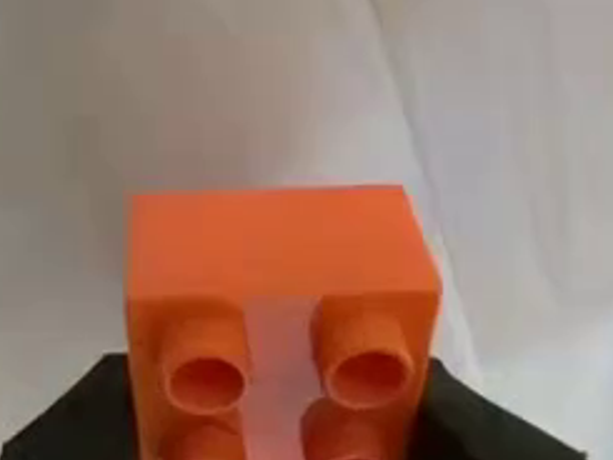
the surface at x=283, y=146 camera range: 4.9 in.
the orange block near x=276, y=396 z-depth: 3.4 in.
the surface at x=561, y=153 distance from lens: 5.4 in.
